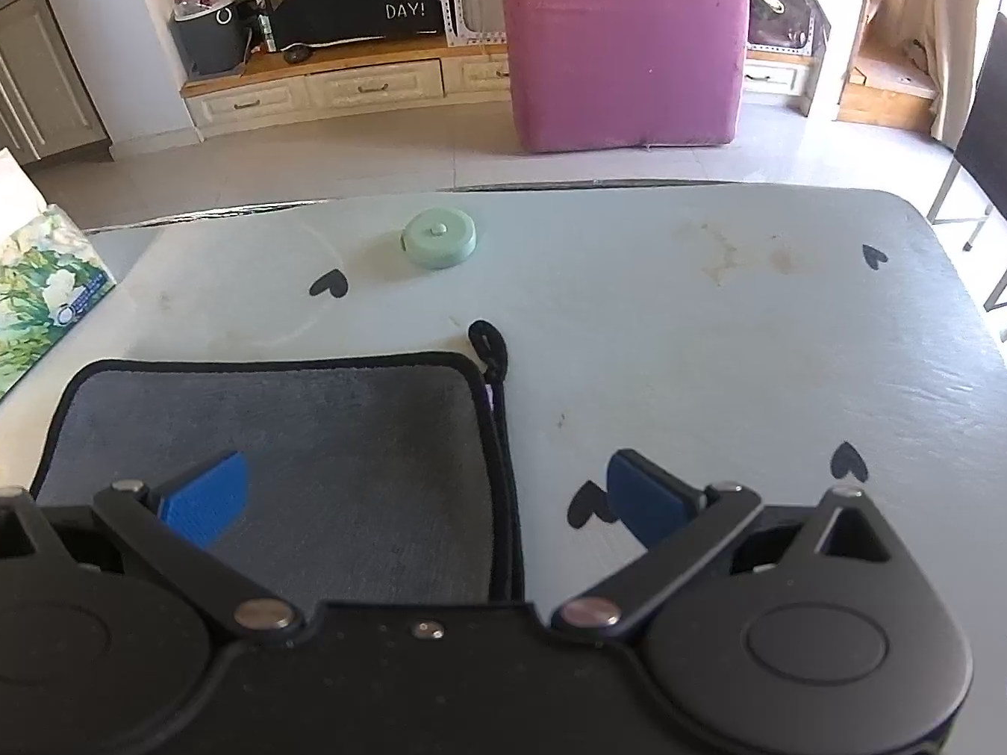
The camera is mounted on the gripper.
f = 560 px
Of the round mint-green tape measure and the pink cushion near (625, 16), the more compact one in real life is the round mint-green tape measure.
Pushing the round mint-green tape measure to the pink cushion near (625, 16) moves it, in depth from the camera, farther
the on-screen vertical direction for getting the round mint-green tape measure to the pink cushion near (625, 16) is up
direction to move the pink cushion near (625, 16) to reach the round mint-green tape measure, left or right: left
